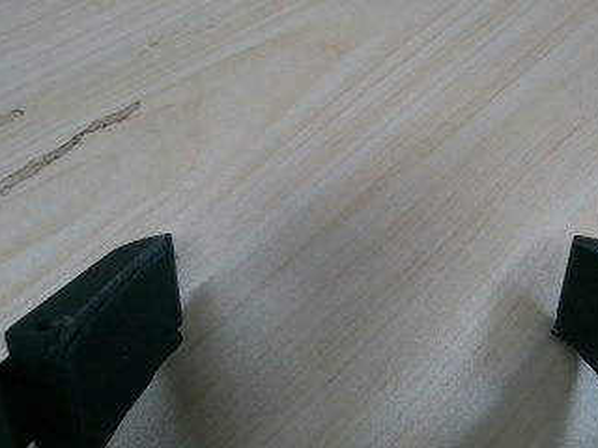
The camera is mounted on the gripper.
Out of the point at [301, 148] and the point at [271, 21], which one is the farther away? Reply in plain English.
As for the point at [301, 148] and the point at [271, 21], the farther away is the point at [271, 21].
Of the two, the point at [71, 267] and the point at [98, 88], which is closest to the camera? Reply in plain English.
Checking the point at [71, 267] against the point at [98, 88], the one with less depth is the point at [71, 267].
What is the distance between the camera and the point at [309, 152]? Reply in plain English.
The distance between the lens and the point at [309, 152] is 0.128 m.
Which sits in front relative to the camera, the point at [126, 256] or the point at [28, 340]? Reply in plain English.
Depth-wise, of the point at [126, 256] and the point at [28, 340], the nearer is the point at [28, 340].
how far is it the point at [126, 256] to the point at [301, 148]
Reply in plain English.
The distance of the point at [126, 256] from the point at [301, 148] is about 0.067 m.
